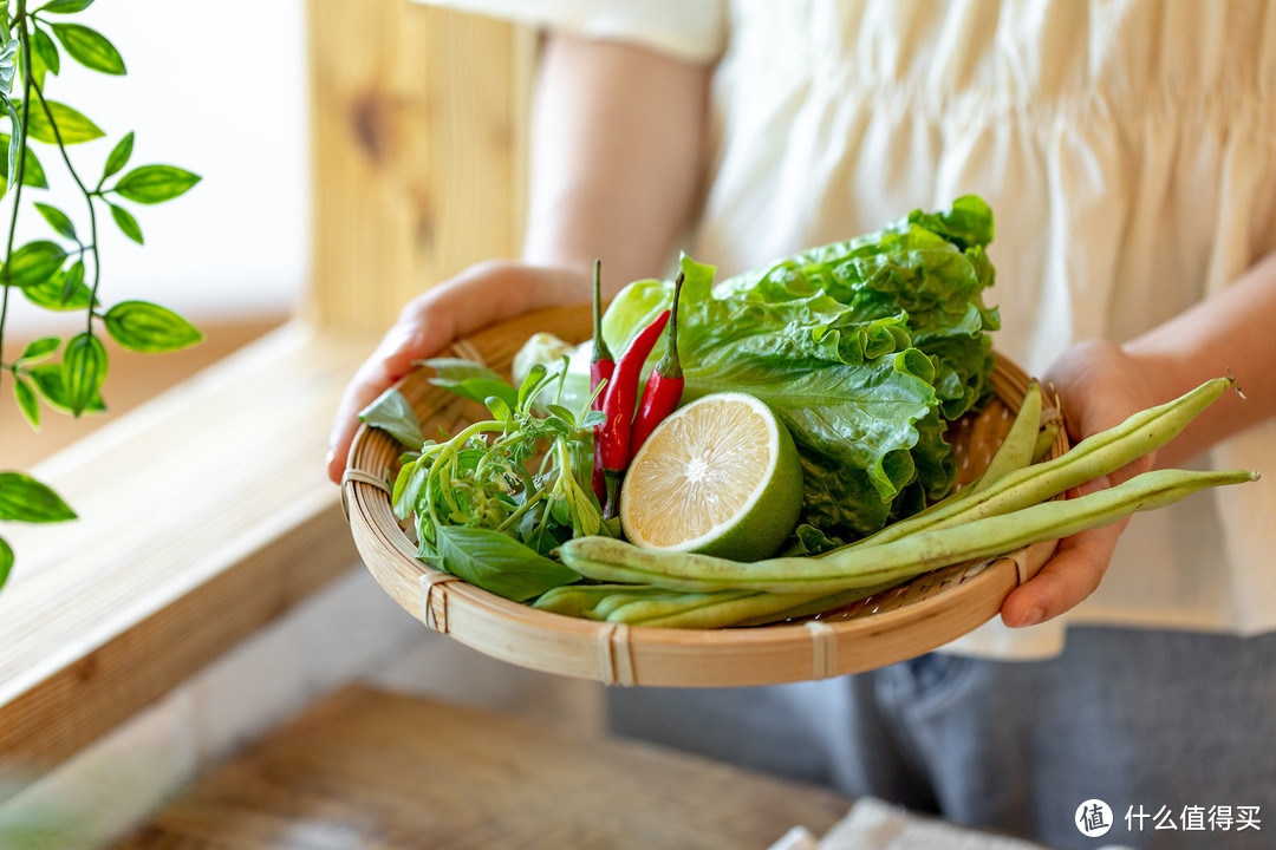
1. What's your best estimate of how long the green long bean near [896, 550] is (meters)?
Estimated 0.235 meters.
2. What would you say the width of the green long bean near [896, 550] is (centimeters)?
Somewhere near 1.1 centimeters.
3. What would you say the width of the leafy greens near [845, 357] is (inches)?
About 4.7 inches, judging by the image.
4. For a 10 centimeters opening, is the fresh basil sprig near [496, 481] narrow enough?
Yep
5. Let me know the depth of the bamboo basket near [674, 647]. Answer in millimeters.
It's 533 millimeters away.
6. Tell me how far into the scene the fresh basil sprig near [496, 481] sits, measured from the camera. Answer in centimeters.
Roughly 61.0 centimeters from the viewpoint.
